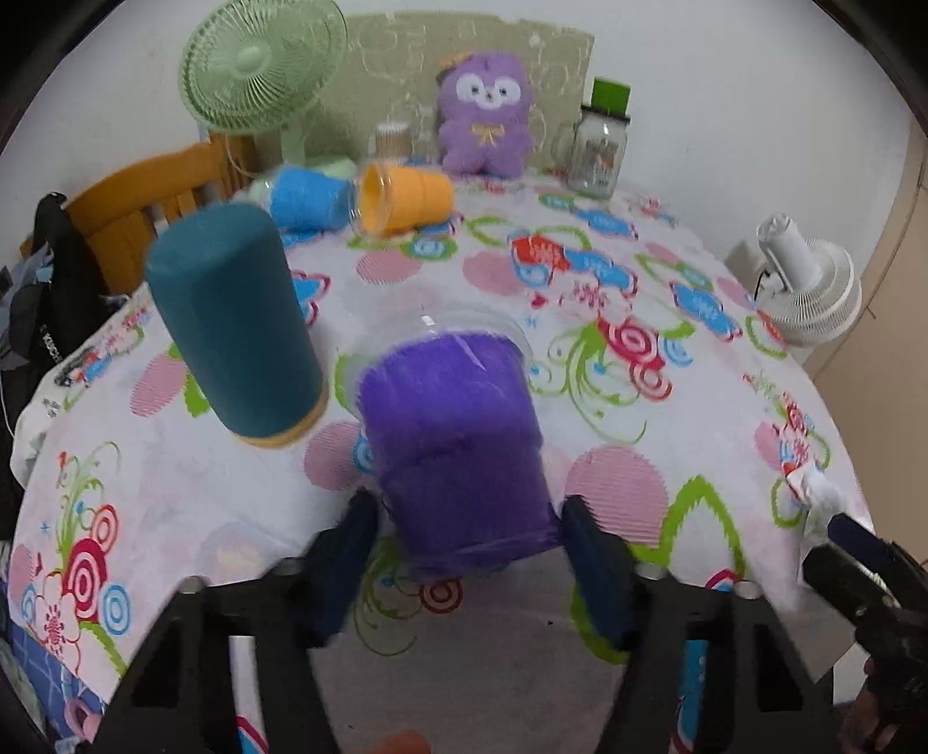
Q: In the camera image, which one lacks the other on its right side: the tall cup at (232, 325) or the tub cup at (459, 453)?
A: The tub cup.
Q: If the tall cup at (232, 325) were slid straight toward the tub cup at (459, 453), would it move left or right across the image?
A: Right.
